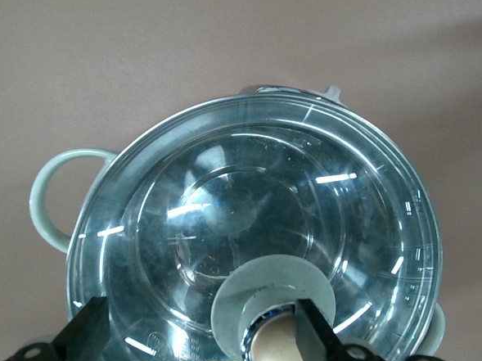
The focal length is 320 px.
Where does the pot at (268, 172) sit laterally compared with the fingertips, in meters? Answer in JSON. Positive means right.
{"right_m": 0.051}
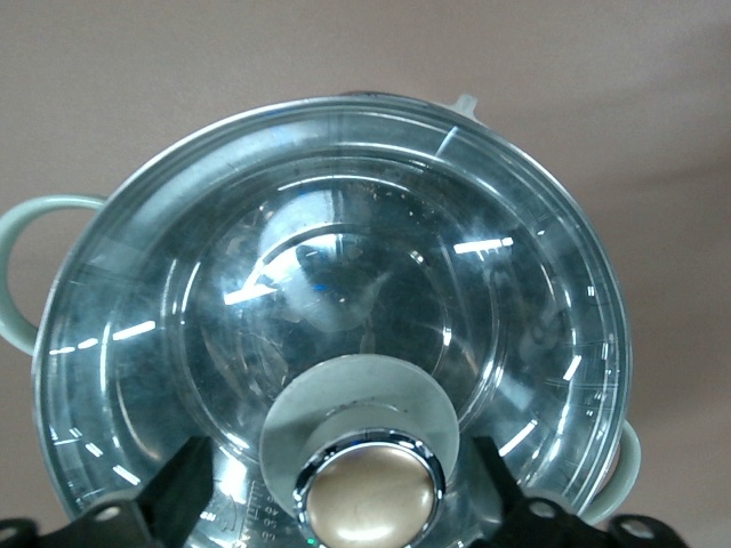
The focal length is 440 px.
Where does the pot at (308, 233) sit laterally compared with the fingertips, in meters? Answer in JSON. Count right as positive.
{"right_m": -0.019}
